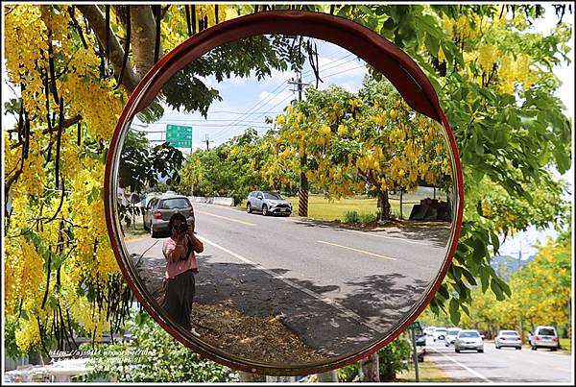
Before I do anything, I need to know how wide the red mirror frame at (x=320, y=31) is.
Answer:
About 0.81 m.
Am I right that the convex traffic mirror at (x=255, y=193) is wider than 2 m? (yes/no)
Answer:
No.
